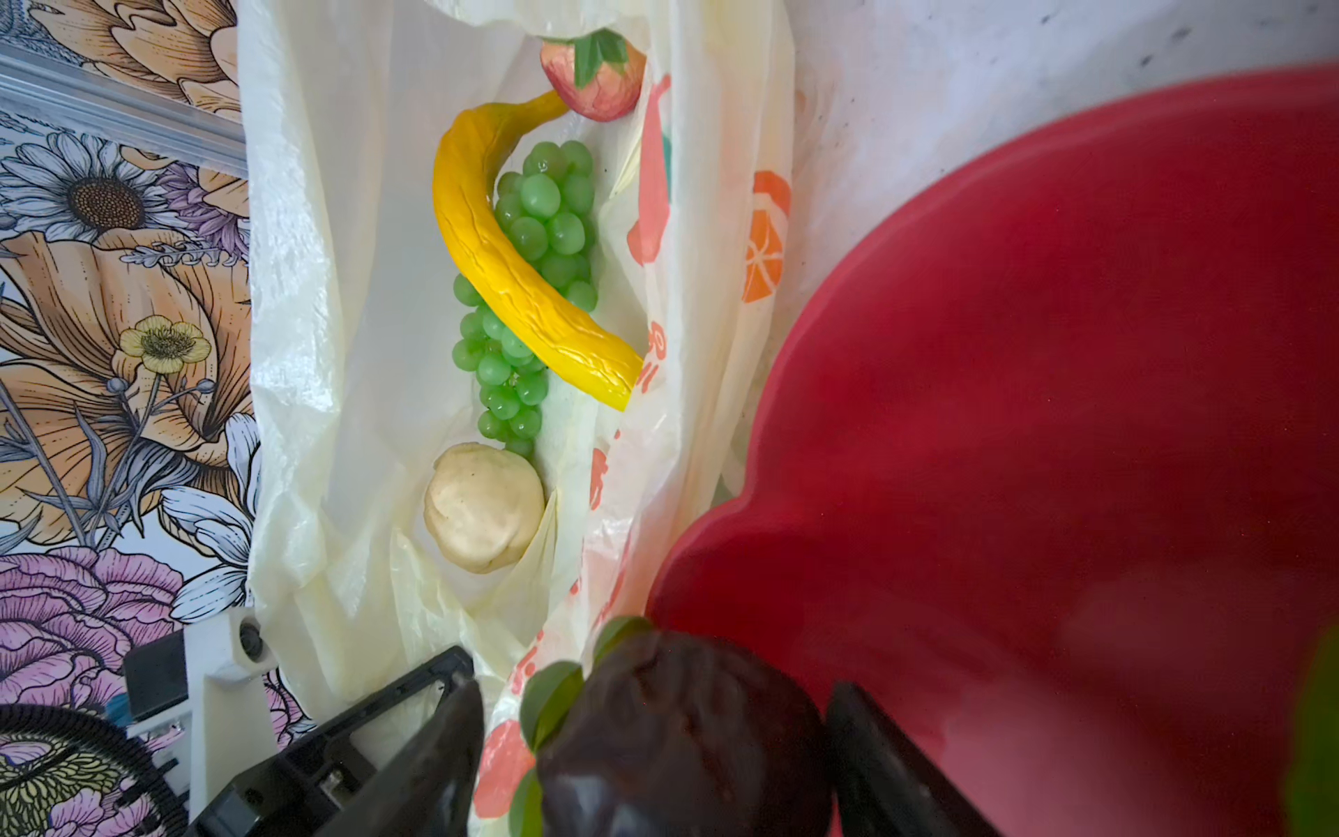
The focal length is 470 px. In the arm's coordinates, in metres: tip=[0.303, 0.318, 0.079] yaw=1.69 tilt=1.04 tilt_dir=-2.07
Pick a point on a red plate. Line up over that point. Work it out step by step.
Red plate: pixel (1029, 530)
Going straight down, the gripper lands at: (783, 662)
Error right in the picture ≈ 0.046 m
Error up in the picture ≈ 0.034 m
Picture right, in the arm's axes = (cos(yaw), sin(yaw)) = (cos(1.69), sin(1.69)) = (-0.119, 0.993)
Picture up, in the arm's axes = (-sin(yaw), cos(yaw)) = (-0.993, -0.119)
Move = error right × picture right + error up × picture up = 0.046 × (-0.119, 0.993) + 0.034 × (-0.993, -0.119) = (-0.039, 0.042) m
New position = tip + move = (0.303, 0.318) + (-0.039, 0.042) = (0.264, 0.360) m
Distance to move = √((-0.039)² + 0.042²) = 0.057 m
Already lined up (within 0.02 m)? 0.057 ≥ 0.02, so no
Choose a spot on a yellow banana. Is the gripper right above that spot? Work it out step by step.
Yellow banana: pixel (583, 353)
Going straight down, the gripper lands at: (783, 662)
Error right in the picture ≈ -0.095 m
Error up in the picture ≈ 0.092 m
Picture right, in the arm's axes = (cos(yaw), sin(yaw)) = (cos(1.69), sin(1.69)) = (-0.119, 0.993)
Picture up, in the arm's axes = (-sin(yaw), cos(yaw)) = (-0.993, -0.119)
Move = error right × picture right + error up × picture up = -0.095 × (-0.119, 0.993) + 0.092 × (-0.993, -0.119) = (-0.080, -0.105) m
New position = tip + move = (0.303, 0.318) + (-0.080, -0.105) = (0.223, 0.213) m
Distance to move = √((-0.080)² + (-0.105)²) = 0.132 m
Lined up (within 0.02 m)? 0.132 ≥ 0.02, so no
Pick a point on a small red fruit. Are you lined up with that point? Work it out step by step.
Small red fruit: pixel (593, 68)
Going straight down, the gripper lands at: (783, 662)
Error right in the picture ≈ -0.089 m
Error up in the picture ≈ 0.205 m
Picture right, in the arm's axes = (cos(yaw), sin(yaw)) = (cos(1.69), sin(1.69)) = (-0.119, 0.993)
Picture up, in the arm's axes = (-sin(yaw), cos(yaw)) = (-0.993, -0.119)
Move = error right × picture right + error up × picture up = -0.089 × (-0.119, 0.993) + 0.205 × (-0.993, -0.119) = (-0.193, -0.113) m
New position = tip + move = (0.303, 0.318) + (-0.193, -0.113) = (0.110, 0.205) m
Distance to move = √((-0.193)² + (-0.113)²) = 0.224 m
Lined up (within 0.02 m)? 0.224 ≥ 0.02, so no
